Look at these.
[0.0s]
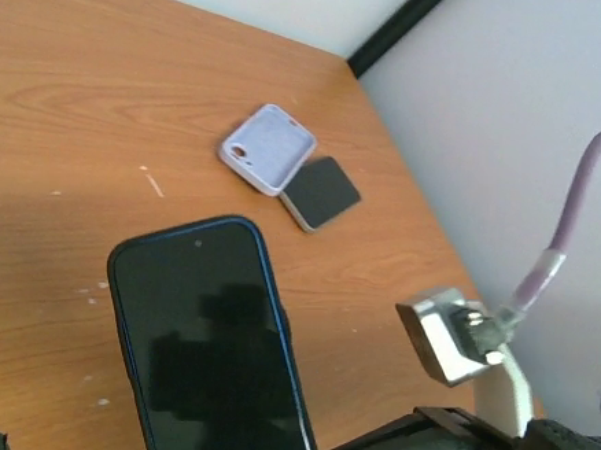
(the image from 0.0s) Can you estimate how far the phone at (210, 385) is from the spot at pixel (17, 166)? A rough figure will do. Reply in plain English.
Roughly 25 cm.
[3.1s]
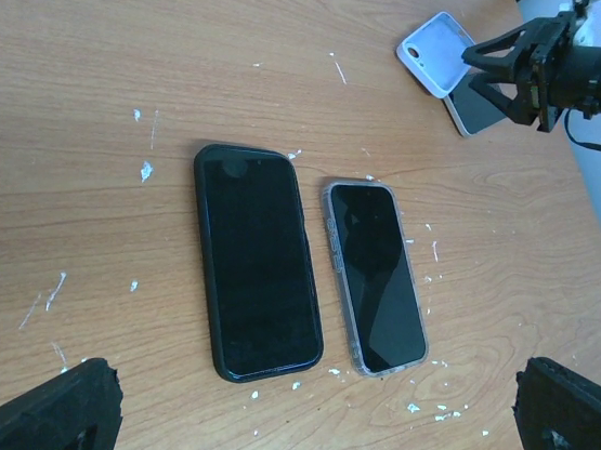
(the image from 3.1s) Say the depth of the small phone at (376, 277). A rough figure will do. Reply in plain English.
Looks like 33 cm.
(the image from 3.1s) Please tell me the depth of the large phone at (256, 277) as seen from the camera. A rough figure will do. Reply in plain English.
The depth is 27 cm.
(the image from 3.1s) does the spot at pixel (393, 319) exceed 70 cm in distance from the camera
No
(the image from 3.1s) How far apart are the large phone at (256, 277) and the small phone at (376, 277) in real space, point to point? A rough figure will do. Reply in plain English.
I get 11 cm.
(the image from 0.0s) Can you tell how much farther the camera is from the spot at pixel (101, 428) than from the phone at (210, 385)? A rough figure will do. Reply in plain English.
Depth difference is 8 cm.
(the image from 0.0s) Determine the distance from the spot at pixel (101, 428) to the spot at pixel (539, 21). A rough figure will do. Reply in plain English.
I'd say 76 cm.
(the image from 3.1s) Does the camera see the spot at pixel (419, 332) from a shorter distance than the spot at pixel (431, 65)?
Yes
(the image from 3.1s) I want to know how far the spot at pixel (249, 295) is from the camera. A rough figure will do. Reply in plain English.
I'd say 27 cm.
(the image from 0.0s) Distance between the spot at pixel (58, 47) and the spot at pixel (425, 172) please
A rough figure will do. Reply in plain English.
My estimate is 59 cm.
